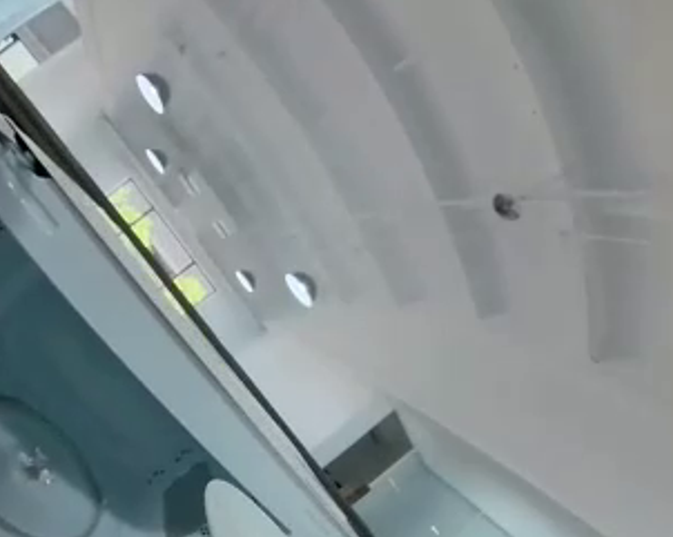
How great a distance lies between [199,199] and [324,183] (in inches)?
130.76

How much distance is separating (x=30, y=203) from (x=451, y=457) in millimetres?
4840

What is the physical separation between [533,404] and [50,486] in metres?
3.606

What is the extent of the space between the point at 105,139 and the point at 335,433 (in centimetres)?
723.5

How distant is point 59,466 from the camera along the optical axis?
0.222 meters

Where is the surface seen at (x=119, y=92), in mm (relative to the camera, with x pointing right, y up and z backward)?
(-3851, 3691, -5829)

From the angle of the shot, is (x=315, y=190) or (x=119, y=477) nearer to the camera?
(x=119, y=477)

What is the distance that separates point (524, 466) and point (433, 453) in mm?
2162

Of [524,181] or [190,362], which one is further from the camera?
[524,181]

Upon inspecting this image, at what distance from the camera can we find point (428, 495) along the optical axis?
4.195 metres

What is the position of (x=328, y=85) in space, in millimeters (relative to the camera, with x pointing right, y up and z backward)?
(-27, 2080, -3967)

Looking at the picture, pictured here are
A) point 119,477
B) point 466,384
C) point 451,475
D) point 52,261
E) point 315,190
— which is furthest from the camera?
point 315,190

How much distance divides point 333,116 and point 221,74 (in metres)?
2.088

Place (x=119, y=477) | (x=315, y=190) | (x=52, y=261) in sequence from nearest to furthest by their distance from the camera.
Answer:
(x=52, y=261) → (x=119, y=477) → (x=315, y=190)

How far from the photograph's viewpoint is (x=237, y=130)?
5528 mm

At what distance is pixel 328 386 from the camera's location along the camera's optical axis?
4.780 m

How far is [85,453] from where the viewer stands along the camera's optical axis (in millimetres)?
280

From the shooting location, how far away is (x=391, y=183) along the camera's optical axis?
4097 millimetres

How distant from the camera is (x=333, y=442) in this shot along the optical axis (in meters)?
3.894

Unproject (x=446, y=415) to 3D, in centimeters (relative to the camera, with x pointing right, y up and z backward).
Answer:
(119.4, -143.4, -329.3)

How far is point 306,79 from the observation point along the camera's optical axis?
13.477 ft

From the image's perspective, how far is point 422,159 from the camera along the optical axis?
3.648 metres
